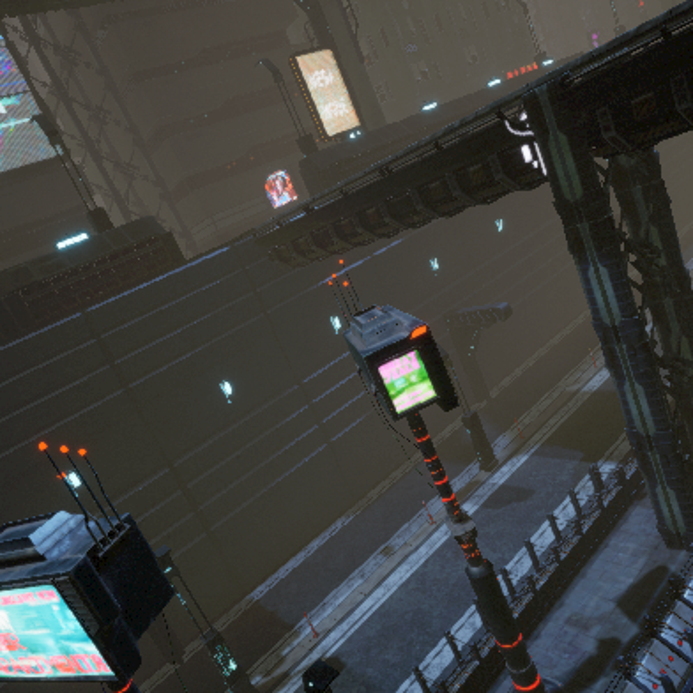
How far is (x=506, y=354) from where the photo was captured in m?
30.6

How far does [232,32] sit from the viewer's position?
34.4 m

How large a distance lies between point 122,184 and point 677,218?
40033 mm

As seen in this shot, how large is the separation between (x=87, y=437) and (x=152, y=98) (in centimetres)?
2077

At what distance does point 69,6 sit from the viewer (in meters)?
23.8

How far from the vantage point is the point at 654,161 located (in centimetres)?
1358

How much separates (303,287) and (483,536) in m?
11.7

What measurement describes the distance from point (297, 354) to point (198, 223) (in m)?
15.2

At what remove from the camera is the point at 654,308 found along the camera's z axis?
15002 millimetres

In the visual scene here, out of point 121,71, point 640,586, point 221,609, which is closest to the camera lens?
point 640,586

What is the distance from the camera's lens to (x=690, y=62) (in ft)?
32.2

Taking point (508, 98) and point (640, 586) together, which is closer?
point (508, 98)

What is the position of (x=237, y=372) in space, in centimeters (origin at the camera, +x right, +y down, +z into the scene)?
(-416, 105, 2156)

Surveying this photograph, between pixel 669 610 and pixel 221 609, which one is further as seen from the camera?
pixel 221 609

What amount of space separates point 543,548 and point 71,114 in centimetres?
2956

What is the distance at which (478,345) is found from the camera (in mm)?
29038

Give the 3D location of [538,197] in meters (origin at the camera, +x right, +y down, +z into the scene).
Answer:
(10.94, -8.42, 32.88)

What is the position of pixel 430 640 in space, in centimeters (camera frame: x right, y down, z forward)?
(232, 818, 1526)

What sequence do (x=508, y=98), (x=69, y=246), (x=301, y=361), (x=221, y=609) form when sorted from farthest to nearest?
(x=301, y=361) > (x=221, y=609) > (x=69, y=246) > (x=508, y=98)

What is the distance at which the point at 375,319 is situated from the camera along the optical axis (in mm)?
9603

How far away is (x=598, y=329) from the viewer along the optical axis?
44.3ft

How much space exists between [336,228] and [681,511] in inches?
495

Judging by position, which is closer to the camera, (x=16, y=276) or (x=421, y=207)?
(x=421, y=207)
